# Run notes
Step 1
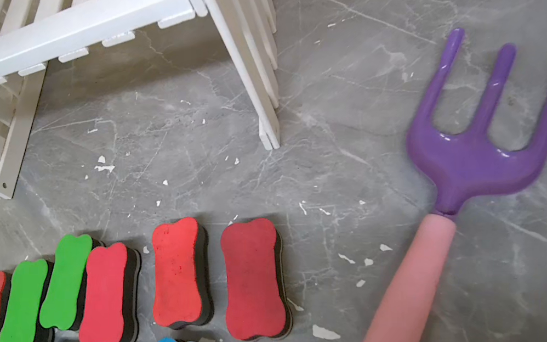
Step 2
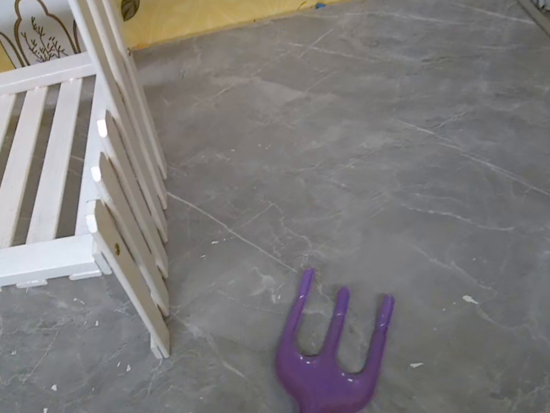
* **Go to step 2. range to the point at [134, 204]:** 0.296 m.
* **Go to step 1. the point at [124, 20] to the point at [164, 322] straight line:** 0.173 m.
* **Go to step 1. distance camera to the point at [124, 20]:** 0.175 m.
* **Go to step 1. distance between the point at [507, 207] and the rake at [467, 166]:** 0.030 m.
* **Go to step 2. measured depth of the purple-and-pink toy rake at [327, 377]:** 0.324 m.
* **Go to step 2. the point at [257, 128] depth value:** 0.500 m.
